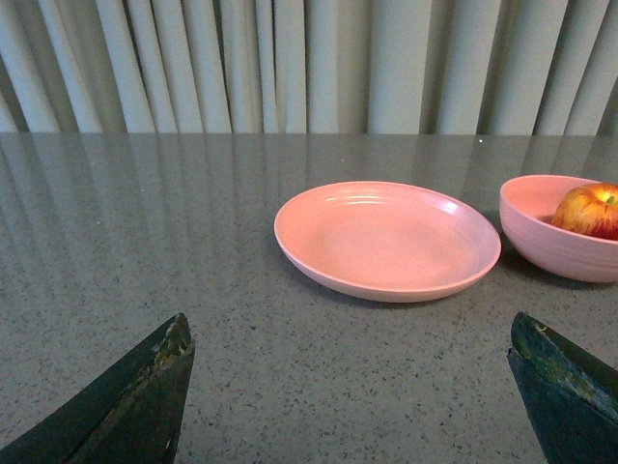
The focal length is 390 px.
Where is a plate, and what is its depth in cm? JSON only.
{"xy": [385, 243], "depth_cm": 35.8}
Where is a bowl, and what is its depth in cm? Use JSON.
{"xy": [560, 246], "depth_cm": 27.9}
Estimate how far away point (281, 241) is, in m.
0.310
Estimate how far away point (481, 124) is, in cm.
74.1
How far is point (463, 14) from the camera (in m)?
0.622
